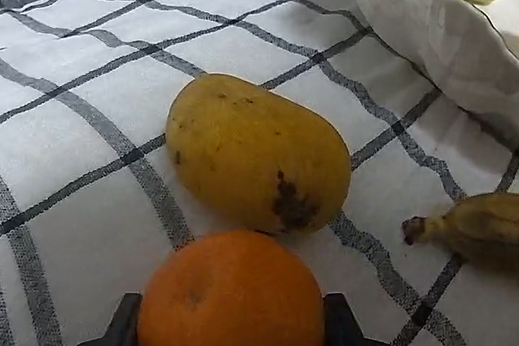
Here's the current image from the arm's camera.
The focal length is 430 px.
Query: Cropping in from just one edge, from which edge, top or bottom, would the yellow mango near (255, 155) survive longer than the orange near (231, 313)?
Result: bottom
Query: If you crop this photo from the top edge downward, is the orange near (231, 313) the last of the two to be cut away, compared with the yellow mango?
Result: yes
